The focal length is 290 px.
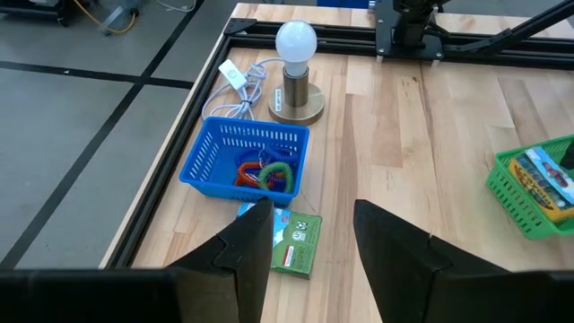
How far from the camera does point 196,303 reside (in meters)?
0.041

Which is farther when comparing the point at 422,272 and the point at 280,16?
the point at 280,16

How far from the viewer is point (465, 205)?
39.2 centimetres

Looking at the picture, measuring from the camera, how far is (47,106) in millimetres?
1744

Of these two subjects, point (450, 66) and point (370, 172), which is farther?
point (450, 66)

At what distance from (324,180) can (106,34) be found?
2467mm

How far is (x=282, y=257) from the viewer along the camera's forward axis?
1.101ft

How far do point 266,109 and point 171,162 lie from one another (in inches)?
7.11

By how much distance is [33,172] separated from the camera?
146.4 cm

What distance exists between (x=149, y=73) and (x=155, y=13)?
0.770 m

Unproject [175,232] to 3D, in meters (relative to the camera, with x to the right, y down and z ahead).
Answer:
(-0.152, 0.091, 0.385)

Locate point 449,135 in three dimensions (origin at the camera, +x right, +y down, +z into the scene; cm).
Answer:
(25.7, -4.5, 46.2)

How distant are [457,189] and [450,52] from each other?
0.299 metres

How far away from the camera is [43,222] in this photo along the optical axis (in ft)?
4.276

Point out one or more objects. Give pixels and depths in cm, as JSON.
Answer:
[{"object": "blue bin", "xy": [247, 161], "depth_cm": 44.0}]

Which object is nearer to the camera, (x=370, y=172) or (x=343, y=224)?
(x=343, y=224)

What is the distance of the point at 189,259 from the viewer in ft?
0.208

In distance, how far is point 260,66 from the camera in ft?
1.831
